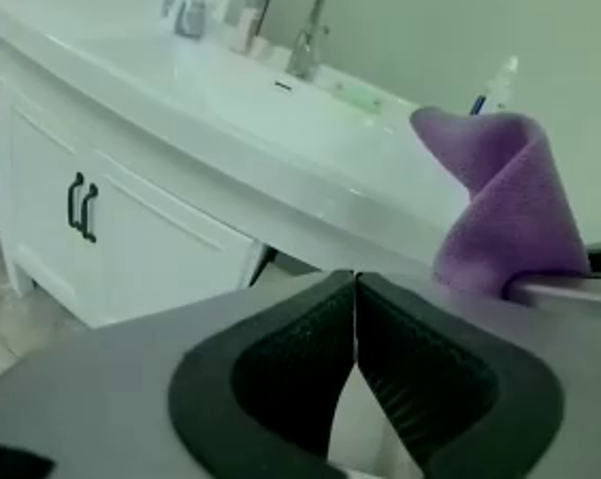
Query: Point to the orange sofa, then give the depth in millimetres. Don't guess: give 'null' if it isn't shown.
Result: null
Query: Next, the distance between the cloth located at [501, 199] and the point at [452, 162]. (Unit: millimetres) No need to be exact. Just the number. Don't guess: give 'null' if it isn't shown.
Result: 40
